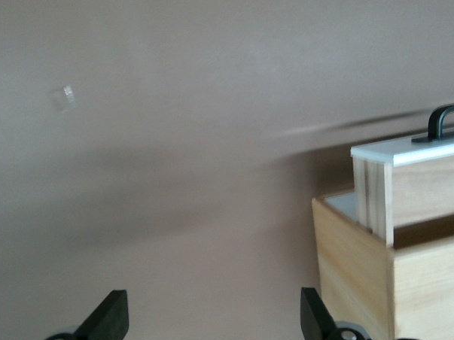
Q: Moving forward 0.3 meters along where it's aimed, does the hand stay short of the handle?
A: no
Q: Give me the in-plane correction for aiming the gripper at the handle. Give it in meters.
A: right by 0.240 meters, up by 0.113 meters
